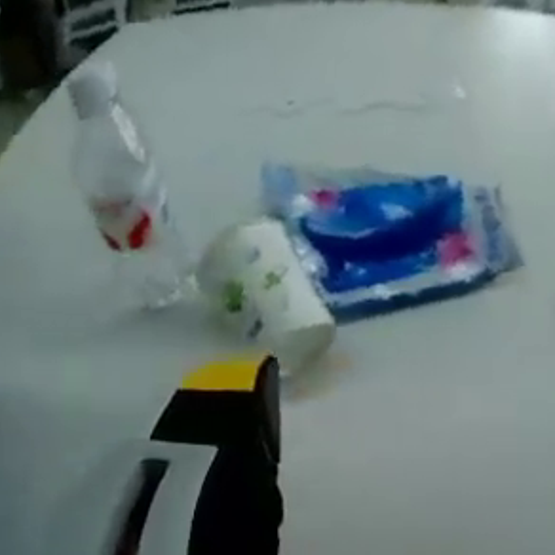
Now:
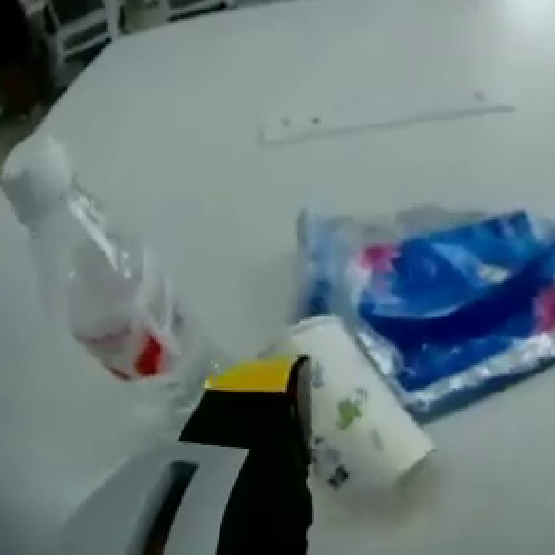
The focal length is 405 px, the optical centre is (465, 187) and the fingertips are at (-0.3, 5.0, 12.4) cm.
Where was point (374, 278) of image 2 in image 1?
[316, 209]
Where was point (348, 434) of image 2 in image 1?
[268, 294]
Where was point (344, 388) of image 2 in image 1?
[272, 264]
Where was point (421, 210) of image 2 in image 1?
[360, 169]
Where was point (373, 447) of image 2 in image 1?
[282, 307]
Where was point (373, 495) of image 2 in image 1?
[279, 348]
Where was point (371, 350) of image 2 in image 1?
[302, 254]
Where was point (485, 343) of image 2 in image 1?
[395, 267]
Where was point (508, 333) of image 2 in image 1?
[415, 263]
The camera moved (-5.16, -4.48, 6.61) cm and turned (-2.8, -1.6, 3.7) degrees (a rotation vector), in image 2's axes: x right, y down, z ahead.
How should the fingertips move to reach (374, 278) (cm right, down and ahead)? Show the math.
Match in image 1: (316, 209)
Lens distortion: small
With the camera's turn undone = (316, 209) rotated by (2.8, 1.6, -3.7) degrees = (330, 198)
Shift in y = 198 − 278 = -80 px
Pixels from centre = 198 − 187 = 11 px
Depth = (focal length × move down − pixels from centre × move ahead) / shift = (405 × (-4.48) − 11 × 6.61) / (-80) = (-1814.4 − 72.71) / (-80) = -1887.11 / (-80) = 23.6 cm
Right of the camera ≈ -5.5 cm
Down from the camera ≈ 5.5 cm
Offset = (right, down, depth) − fingertips = (-5.5, 5.5, 23.6) − (-0.3, 5.0, 12.4) = (-5.2, 0.5, 11.2) cm
Would the fingertips close on that exact spot? no
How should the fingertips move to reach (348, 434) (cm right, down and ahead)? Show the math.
Match in image 1: (268, 294)
Lens distortion: too large to triangulate
Depth by eye ≈ 14.1 cm
Right of the camera ≈ -4.9 cm
Down from the camera ≈ 10.3 cm
Offset = (right, down, depth) − fingertips = (-4.9, 10.3, 14.1) − (-0.3, 5.0, 12.4) = (-4.6, 5.3, 1.7) cm
Would the fingertips close on that exact spot? no
